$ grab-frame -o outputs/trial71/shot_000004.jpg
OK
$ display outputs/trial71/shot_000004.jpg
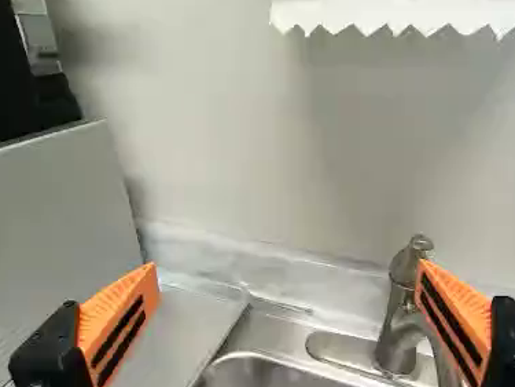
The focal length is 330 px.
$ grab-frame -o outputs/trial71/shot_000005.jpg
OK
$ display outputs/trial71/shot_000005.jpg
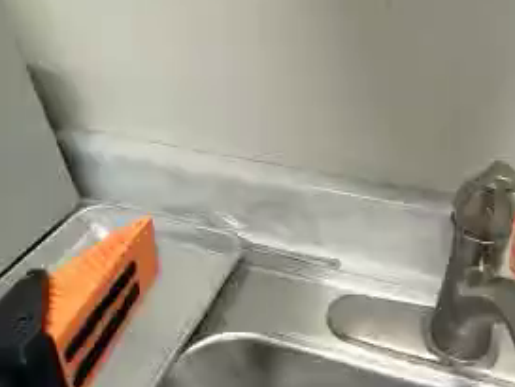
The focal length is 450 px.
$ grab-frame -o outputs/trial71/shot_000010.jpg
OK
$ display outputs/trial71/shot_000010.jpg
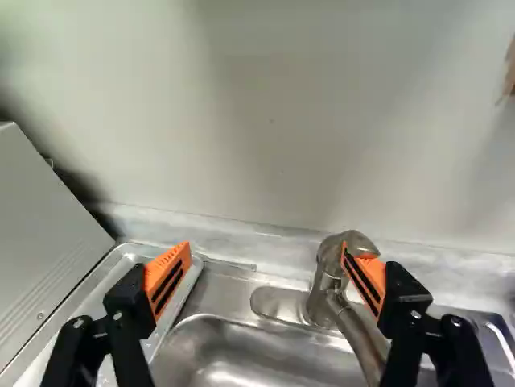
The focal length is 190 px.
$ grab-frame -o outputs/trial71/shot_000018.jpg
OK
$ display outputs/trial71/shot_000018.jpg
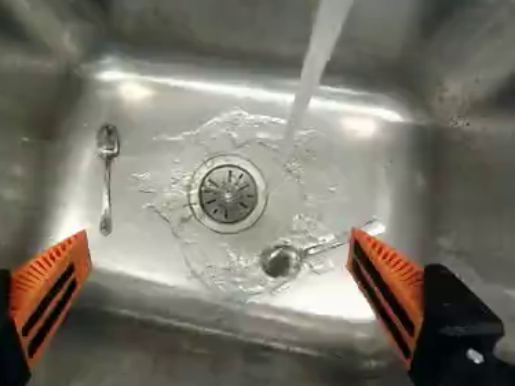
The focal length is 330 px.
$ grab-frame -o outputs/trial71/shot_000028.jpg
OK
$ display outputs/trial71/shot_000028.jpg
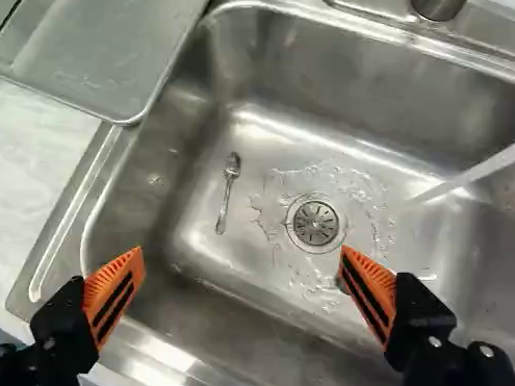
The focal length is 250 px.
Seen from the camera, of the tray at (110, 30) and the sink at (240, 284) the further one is the sink.
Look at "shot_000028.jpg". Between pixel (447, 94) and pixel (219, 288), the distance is 44.8 cm.
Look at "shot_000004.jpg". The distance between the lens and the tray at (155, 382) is 46.2 cm.
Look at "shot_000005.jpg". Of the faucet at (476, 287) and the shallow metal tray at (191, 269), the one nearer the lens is the faucet.
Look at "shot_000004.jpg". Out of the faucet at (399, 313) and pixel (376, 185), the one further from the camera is pixel (376, 185).
